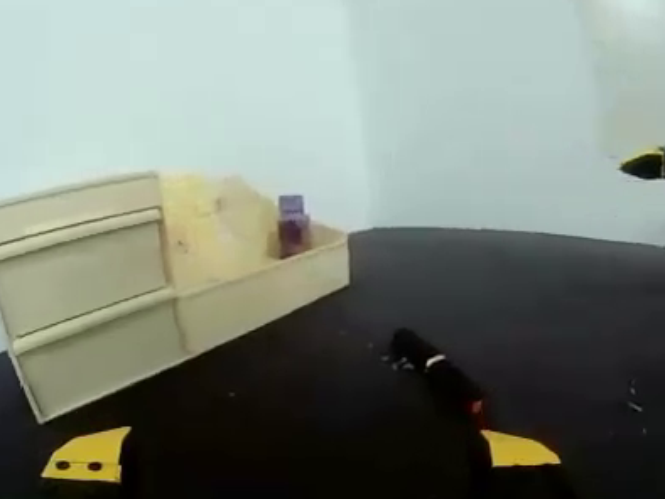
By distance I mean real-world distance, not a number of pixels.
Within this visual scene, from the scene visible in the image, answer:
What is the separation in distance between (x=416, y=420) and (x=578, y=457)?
91 millimetres

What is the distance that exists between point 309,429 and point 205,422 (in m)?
0.062

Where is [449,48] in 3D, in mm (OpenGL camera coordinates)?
(249, 417, -627)

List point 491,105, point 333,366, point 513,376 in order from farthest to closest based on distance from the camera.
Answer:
1. point 491,105
2. point 333,366
3. point 513,376

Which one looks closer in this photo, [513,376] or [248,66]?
[513,376]

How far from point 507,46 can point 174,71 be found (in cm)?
59.3

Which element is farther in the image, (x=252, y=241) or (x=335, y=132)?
(x=335, y=132)

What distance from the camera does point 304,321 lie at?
320 millimetres

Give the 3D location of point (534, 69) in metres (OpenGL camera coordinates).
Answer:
(0.387, 0.343, -0.535)

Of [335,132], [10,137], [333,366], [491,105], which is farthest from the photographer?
[335,132]

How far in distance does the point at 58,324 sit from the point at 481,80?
748 mm

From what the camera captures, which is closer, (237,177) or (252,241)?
(252,241)

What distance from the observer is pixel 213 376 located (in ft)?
0.753

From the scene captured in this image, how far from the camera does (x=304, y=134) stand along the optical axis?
0.641 metres

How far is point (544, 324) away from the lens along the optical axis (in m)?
0.256

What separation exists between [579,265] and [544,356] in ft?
0.865

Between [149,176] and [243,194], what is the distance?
26.2cm

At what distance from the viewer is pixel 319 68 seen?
66.1 centimetres

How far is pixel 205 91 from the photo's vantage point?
468mm

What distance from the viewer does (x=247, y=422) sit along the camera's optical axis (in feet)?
0.587

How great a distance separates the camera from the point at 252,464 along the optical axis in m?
0.145

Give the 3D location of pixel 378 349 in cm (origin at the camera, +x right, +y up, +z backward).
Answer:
(3.5, -7.3, -25.3)

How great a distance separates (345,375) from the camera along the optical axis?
0.731ft
